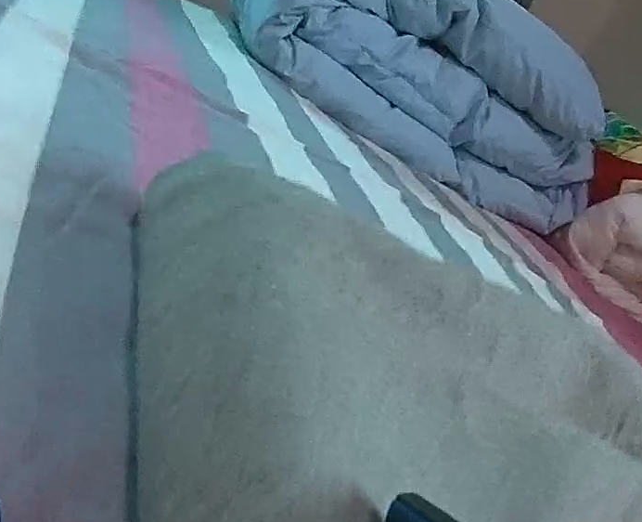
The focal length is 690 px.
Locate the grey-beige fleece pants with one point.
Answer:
[353,358]

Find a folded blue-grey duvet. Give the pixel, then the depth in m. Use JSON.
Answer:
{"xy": [416, 71], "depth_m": 0.832}

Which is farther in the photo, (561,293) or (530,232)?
(530,232)

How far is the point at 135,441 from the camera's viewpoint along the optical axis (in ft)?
0.566

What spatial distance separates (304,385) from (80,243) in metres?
0.119

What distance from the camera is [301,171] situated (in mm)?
477

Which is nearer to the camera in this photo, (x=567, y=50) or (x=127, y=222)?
(x=127, y=222)

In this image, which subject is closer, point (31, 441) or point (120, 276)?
point (31, 441)

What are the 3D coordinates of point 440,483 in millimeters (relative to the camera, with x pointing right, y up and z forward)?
(31, -54, 165)

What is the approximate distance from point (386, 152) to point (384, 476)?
661mm

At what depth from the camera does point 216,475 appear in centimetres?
14.4

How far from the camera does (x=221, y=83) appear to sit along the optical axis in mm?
591

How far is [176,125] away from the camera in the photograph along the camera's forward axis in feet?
1.337

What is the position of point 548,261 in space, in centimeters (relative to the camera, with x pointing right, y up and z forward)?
(28.9, 0.4, 84.1)

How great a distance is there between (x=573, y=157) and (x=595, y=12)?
3.867 ft

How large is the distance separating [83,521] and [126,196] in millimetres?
175

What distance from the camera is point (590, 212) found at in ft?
3.254

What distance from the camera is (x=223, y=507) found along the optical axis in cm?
13.7

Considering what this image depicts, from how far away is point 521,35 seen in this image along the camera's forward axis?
0.841m
